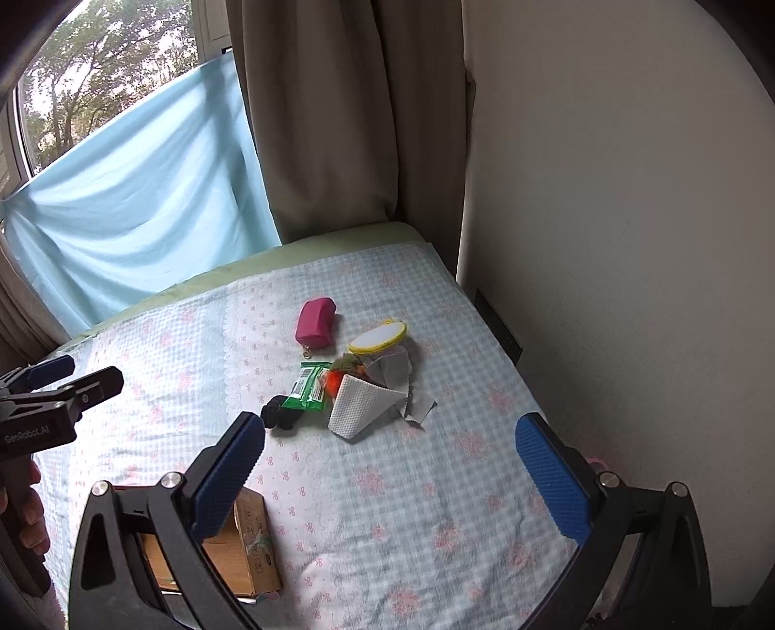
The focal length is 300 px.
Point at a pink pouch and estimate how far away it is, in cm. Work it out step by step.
Position in the image: (316, 318)
Opposite edges: (313, 349), (317, 298)
Size in pixels = √((317 - 313)² + (349 - 298)²) = 51 px
Physical size ≈ 10.5 cm
Depth = focal length · physical size / size in pixels = 300 · 10.5 / 51 = 61.8 cm
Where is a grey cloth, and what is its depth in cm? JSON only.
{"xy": [353, 90], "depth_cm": 52.0}
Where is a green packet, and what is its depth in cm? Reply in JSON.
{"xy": [305, 394], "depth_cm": 47.4}
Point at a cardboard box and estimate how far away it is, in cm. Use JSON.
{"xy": [248, 545], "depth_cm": 28.0}
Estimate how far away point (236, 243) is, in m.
0.982
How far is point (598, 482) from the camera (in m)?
0.062
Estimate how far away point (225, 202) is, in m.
0.851
